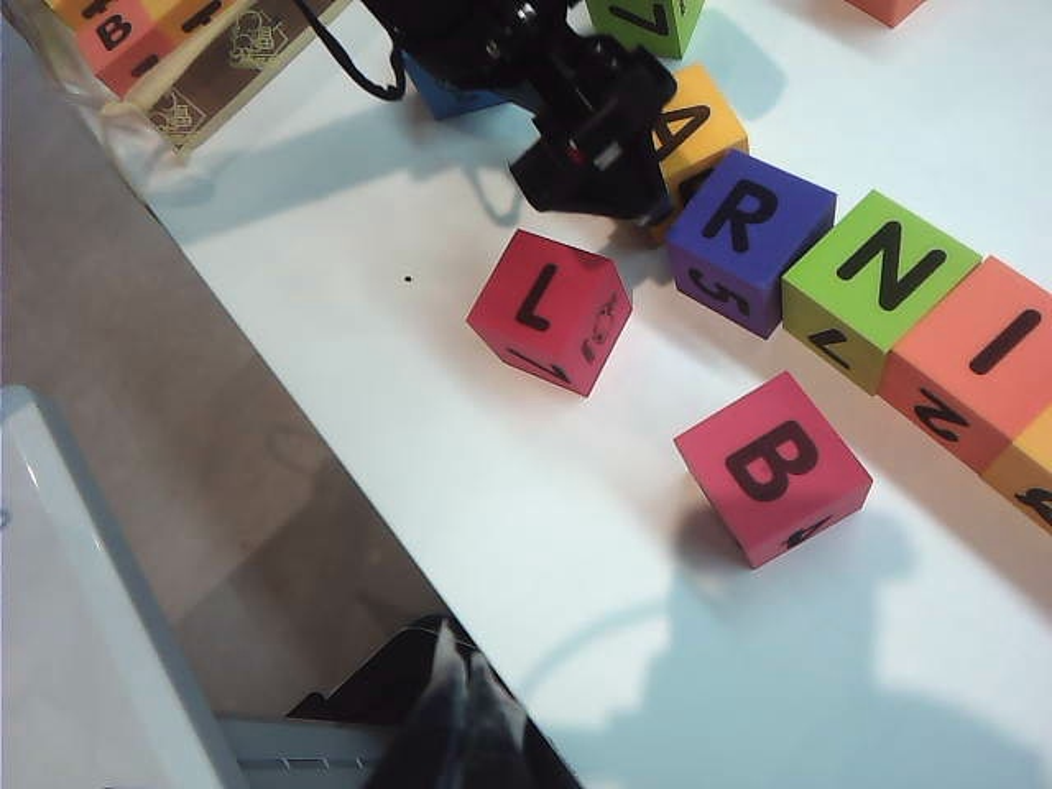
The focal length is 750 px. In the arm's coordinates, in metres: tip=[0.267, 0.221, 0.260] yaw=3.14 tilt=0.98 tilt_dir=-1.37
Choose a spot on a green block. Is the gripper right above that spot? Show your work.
Green block: at (863, 286)
Where the gripper would land: (681, 703)
Error right in the picture ~ 0.083 m
Error up in the picture ~ 0.147 m
Picture right, in the arm's axes = (cos(yaw), sin(yaw)) = (cos(3.14), sin(3.14)) = (-1.000, 0.002)
Picture up, in the arm's axes = (-sin(yaw), cos(yaw)) = (-0.002, -1.000)
Move = error right * picture right + error up * picture up = 0.083 * (-1.000, 0.002) + 0.147 * (-0.002, -1.000) = (-0.083, -0.147) m
Target = tip + move = (0.267, 0.221) + (-0.083, -0.147) = (0.184, 0.074) m
Distance to move = sqrt((-0.083)**2 + (-0.147)**2) = 0.169 m
Lined up (within 0.02 m)? 0.169 >= 0.02, so no
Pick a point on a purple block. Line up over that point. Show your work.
Purple block: at (753, 217)
Where the gripper would land: (681, 703)
Error right in the picture ~ 0.047 m
Error up in the picture ~ 0.185 m
Picture right, in the arm's axes = (cos(yaw), sin(yaw)) = (cos(3.14), sin(3.14)) = (-1.000, 0.002)
Picture up, in the arm's axes = (-sin(yaw), cos(yaw)) = (-0.002, -1.000)
Move = error right * picture right + error up * picture up = 0.047 * (-1.000, 0.002) + 0.185 * (-0.002, -1.000) = (-0.047, -0.185) m
Target = tip + move = (0.267, 0.221) + (-0.047, -0.185) = (0.220, 0.036) m
Distance to move = sqrt((-0.047)**2 + (-0.185)**2) = 0.191 m
Lined up to begin with (within 0.02 m)? 0.191 >= 0.02, so no
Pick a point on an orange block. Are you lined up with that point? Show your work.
Orange block: at (970, 373)
Where the gripper would land: (681, 703)
Error right in the picture ~ 0.113 m
Error up in the picture ~ 0.108 m
Picture right, in the arm's axes = (cos(yaw), sin(yaw)) = (cos(3.14), sin(3.14)) = (-1.000, 0.002)
Picture up, in the arm's axes = (-sin(yaw), cos(yaw)) = (-0.002, -1.000)
Move = error right * picture right + error up * picture up = 0.113 * (-1.000, 0.002) + 0.108 * (-0.002, -1.000) = (-0.113, -0.108) m
Target = tip + move = (0.267, 0.221) + (-0.113, -0.108) = (0.154, 0.113) m
Distance to move = sqrt((-0.113)**2 + (-0.108)**2) = 0.156 m
Lined up (within 0.02 m)? 0.156 >= 0.02, so no
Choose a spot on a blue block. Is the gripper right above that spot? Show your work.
Blue block: at (447, 102)
Where the gripper would land: (681, 703)
Error right in the picture ~ -0.114 m
Error up in the picture ~ 0.320 m
Picture right, in the arm's axes = (cos(yaw), sin(yaw)) = (cos(3.14), sin(3.14)) = (-1.000, 0.002)
Picture up, in the arm's axes = (-sin(yaw), cos(yaw)) = (-0.002, -1.000)
Move = error right * picture right + error up * picture up = -0.114 * (-1.000, 0.002) + 0.320 * (-0.002, -1.000) = (0.113, -0.320) m
Target = tip + move = (0.267, 0.221) + (0.113, -0.320) = (0.380, -0.099) m
Distance to move = sqrt(0.113**2 + (-0.320)**2) = 0.339 m
Lined up (within 0.02 m)? 0.339 >= 0.02, so no
